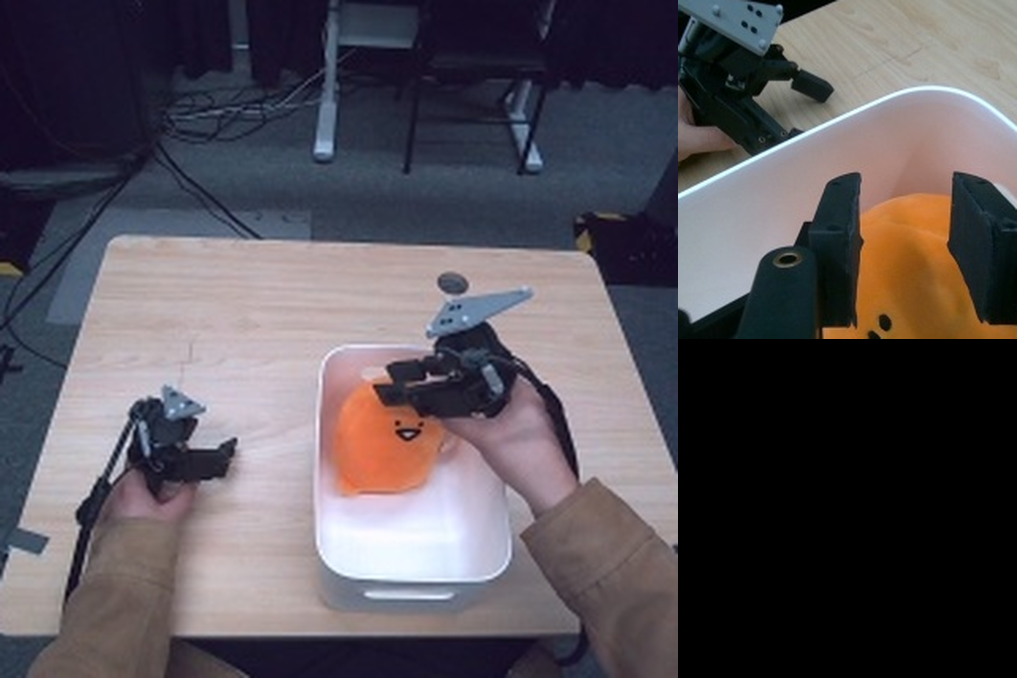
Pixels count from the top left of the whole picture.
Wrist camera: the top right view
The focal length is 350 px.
- Give the depth of the surface at 800,306 relative to the camera.
- 5.6 centimeters
- what is distance of the surface at 854,156 to the camera
- 17.9 centimeters
- If I'm looking through this camera, how far away is the surface at 881,138?
- 17.9 centimeters
- how far apart the surface at 797,187 and the surface at 891,79
- 24.4 centimeters
- What's the depth to the surface at 797,187?
- 17.7 centimeters
- Give the depth of the surface at 707,148 relative to the camera.
- 31.1 centimeters
- Pick the nearer of the surface at 891,79 and the surface at 908,133.
- the surface at 908,133
- I want to know how far the surface at 854,156 is from the surface at 908,133.
- 3.1 centimeters
